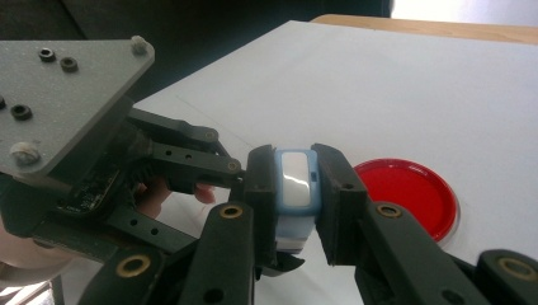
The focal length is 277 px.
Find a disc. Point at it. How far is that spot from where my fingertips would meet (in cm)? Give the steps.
Where the fingertips would meet: pixel (289, 168), depth ≈ 11.2 cm
Disc: pixel (405, 190), depth ≈ 19.2 cm
Ahead = object depth - fingertip depth = 19.2 - 11.2 = 8.0 cm
Right of the fingertips ≈ 8.7 cm
Down from the fingertips ≈ 2.1 cm
Straight-line distance = √(ahead² + right² + down²) = √(8.0² + 8.7² + 2.1²) = 12.0 cm
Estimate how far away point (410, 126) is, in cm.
25.6
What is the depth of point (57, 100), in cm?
8.3
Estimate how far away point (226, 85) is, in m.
0.412
